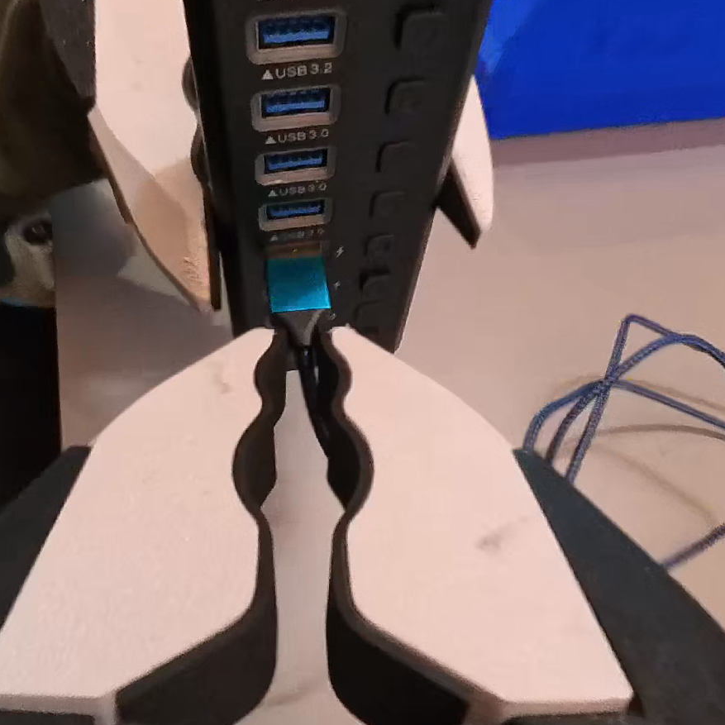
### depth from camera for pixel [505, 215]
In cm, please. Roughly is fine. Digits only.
38

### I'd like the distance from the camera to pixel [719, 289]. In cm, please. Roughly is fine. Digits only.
38

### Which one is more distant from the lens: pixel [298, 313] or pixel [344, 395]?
pixel [298, 313]

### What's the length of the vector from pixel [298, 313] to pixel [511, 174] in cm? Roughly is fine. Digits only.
30

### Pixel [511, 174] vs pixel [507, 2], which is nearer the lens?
pixel [511, 174]

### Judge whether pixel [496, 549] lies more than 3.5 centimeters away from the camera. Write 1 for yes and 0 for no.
1

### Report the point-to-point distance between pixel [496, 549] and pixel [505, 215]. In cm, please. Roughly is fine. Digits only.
33

